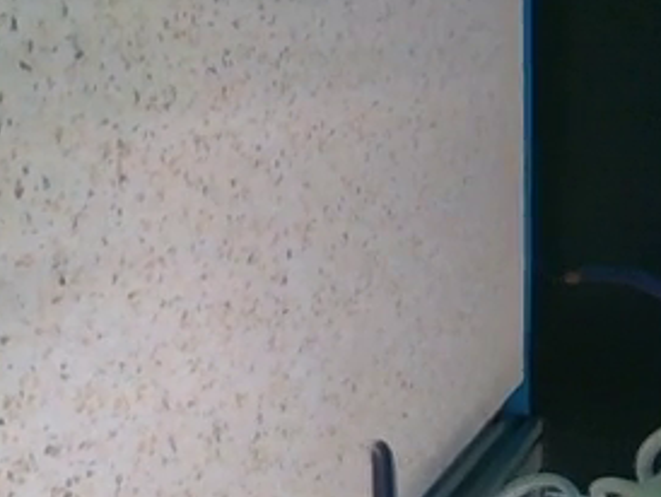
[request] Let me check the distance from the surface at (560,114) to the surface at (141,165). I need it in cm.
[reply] 48.0 cm
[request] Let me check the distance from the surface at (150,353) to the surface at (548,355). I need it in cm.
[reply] 49.7 cm
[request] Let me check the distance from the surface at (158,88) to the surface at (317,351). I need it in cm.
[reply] 14.1 cm
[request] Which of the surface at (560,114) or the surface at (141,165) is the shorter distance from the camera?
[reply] the surface at (141,165)
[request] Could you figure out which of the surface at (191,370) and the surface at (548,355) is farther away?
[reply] the surface at (548,355)
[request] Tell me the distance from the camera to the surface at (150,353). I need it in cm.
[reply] 27.3 cm
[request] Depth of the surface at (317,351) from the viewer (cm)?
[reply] 37.5 cm
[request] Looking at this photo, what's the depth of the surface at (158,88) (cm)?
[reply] 27.4 cm
